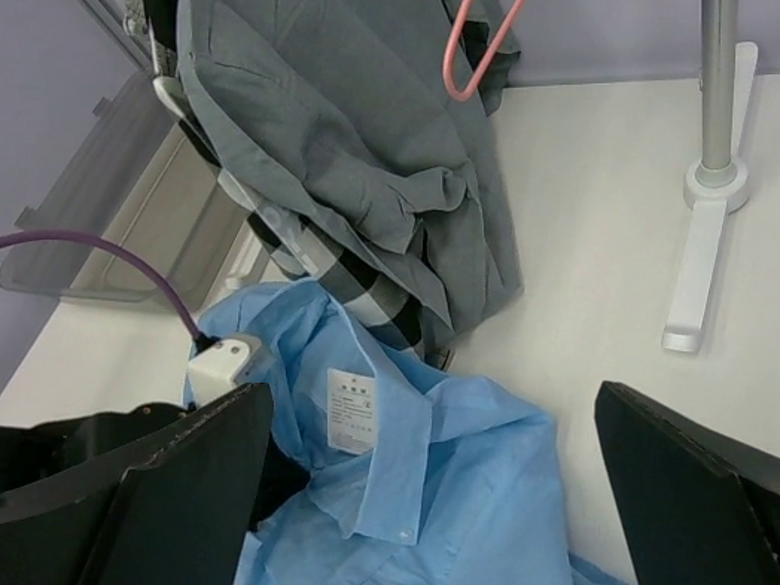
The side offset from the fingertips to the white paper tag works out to 7.3 cm to the left.
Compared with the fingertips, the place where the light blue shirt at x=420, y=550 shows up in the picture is lower.
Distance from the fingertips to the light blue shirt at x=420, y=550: 31.5 cm.
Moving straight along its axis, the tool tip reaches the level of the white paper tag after 18.3 cm.
